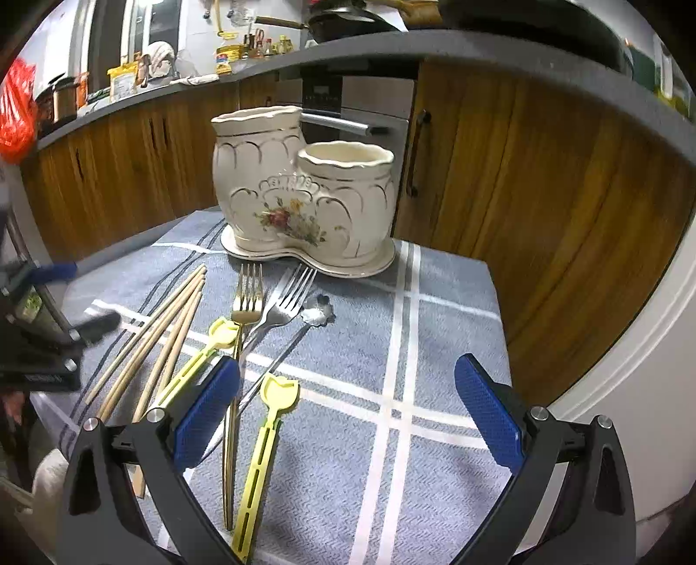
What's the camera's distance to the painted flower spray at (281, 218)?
22.3 cm
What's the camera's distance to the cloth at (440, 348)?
20.6 cm
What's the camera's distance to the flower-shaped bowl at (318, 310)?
22.3 cm
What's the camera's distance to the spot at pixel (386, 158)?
20.7 cm
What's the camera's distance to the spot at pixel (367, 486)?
12.4 cm
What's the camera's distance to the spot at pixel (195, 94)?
84.0 cm
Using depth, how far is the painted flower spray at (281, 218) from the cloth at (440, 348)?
17.3 cm
